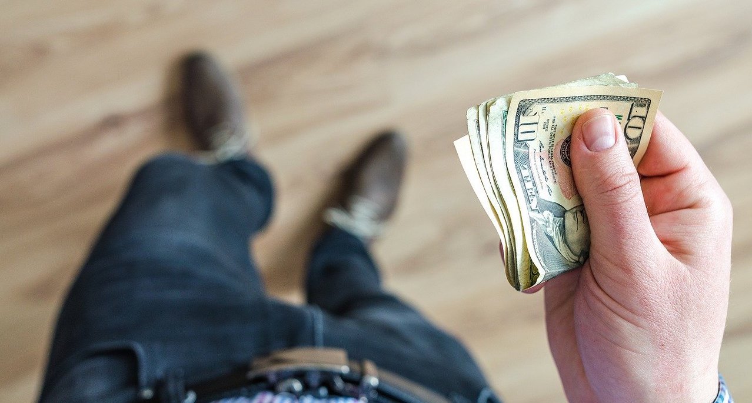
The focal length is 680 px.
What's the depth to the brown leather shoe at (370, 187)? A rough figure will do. The camera is 109 cm from the brown leather shoe at (370, 187).
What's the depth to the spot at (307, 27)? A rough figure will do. The camera is 105 cm from the spot at (307, 27).
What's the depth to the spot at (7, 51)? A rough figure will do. The camera is 101 cm from the spot at (7, 51).
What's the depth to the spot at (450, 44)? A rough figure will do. The camera is 106 cm from the spot at (450, 44).
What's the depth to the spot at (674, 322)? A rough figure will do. The camera is 53 cm from the spot at (674, 322).
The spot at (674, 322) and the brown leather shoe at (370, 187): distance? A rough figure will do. That's roughly 62 cm.
